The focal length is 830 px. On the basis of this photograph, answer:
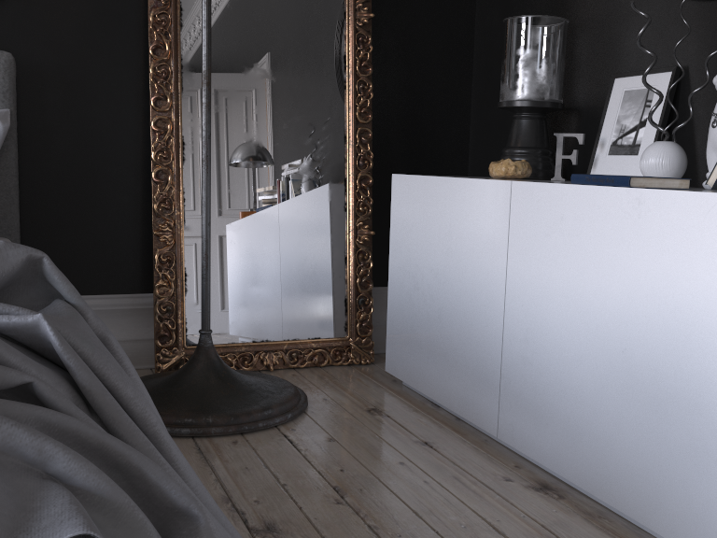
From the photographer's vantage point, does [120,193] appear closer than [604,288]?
No

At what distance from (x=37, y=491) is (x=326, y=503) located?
1.34 m

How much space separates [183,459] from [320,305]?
236 centimetres

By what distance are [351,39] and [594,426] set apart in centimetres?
221

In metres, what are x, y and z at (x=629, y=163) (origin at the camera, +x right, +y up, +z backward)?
(0.96, 0.37, -2.89)

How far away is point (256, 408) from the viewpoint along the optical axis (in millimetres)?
2903

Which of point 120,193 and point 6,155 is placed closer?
point 6,155

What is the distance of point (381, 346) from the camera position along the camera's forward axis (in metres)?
4.07

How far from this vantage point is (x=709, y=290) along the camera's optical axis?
71.9 inches

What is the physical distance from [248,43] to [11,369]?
8.87 ft

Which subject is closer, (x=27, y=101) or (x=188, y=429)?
(x=188, y=429)

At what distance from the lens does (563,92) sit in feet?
11.2

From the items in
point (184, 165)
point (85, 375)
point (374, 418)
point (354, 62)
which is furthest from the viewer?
point (354, 62)

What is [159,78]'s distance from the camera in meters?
3.44

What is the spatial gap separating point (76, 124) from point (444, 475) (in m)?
2.12

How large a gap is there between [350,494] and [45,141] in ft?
6.68

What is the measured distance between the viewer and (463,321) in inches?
114

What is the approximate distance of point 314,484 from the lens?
2386 mm

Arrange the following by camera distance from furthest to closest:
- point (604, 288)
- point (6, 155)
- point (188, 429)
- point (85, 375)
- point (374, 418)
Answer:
1. point (6, 155)
2. point (374, 418)
3. point (188, 429)
4. point (604, 288)
5. point (85, 375)

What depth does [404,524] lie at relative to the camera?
2.13 m

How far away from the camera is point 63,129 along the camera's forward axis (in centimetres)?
346

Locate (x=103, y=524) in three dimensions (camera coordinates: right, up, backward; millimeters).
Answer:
(-319, -320, -1043)

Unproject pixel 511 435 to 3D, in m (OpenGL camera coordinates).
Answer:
(0.49, -0.53, -2.61)
